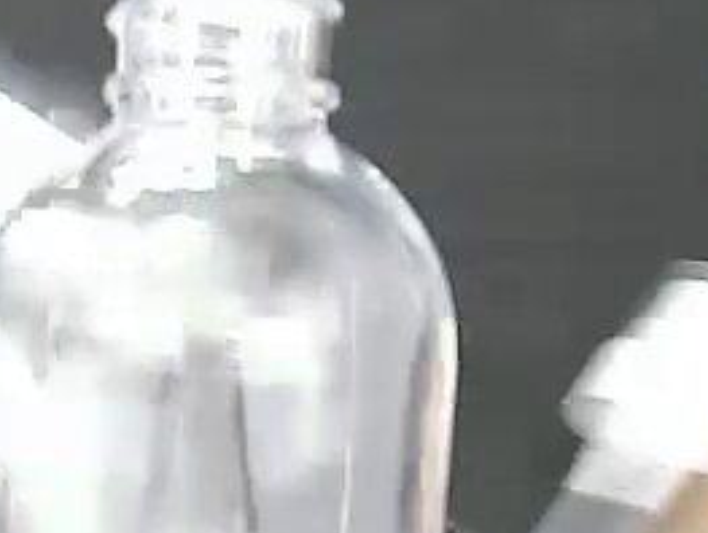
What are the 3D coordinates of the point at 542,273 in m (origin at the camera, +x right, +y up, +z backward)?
(0.041, -0.002, -0.283)

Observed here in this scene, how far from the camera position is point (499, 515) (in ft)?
0.86

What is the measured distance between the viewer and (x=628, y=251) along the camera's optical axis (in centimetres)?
28.6

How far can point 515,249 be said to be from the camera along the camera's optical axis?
285 mm

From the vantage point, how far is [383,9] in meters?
0.30

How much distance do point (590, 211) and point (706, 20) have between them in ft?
0.19

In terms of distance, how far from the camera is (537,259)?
0.933 feet

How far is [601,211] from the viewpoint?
0.29 m

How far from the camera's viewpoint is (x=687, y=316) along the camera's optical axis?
0.27m

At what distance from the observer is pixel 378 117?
294mm

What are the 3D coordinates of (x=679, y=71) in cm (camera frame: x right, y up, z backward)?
(7.4, 4.4, -30.5)

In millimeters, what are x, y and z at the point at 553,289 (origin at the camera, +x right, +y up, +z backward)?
(44, -5, -282)

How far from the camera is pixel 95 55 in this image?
294 mm
